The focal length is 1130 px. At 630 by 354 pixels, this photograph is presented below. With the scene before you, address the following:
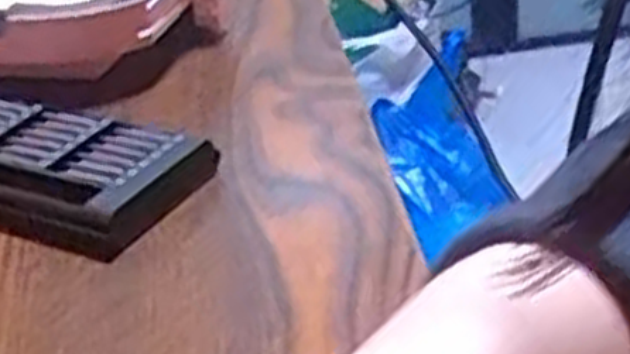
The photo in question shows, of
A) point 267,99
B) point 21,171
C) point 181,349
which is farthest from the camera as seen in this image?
point 267,99

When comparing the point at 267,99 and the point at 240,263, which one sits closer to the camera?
the point at 240,263

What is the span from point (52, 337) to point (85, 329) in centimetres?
1.0

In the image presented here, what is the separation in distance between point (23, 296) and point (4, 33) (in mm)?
157

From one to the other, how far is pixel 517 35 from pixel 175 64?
1551 mm

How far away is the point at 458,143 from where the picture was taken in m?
1.34

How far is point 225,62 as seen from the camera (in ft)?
1.66

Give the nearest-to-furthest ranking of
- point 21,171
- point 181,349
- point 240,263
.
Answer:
point 181,349 → point 240,263 → point 21,171

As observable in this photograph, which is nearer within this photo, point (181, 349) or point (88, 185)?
point (181, 349)

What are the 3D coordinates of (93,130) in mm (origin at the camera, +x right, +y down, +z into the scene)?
(-84, -18, 426)

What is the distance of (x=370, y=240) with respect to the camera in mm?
372

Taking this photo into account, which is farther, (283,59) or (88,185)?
(283,59)

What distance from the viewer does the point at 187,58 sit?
51.1cm

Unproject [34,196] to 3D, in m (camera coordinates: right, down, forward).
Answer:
(-0.098, 0.007, 0.392)

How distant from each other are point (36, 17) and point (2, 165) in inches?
3.31

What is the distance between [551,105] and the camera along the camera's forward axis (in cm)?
199.2

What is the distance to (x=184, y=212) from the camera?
0.40 meters

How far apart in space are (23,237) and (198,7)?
176mm

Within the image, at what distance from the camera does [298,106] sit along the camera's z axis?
1.509 ft

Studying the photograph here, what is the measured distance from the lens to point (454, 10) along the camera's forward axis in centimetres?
184.3

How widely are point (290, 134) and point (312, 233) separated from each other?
0.07 meters

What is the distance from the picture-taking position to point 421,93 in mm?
1374

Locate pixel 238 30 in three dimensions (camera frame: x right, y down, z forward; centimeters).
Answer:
(-3.7, -7.0, 53.7)
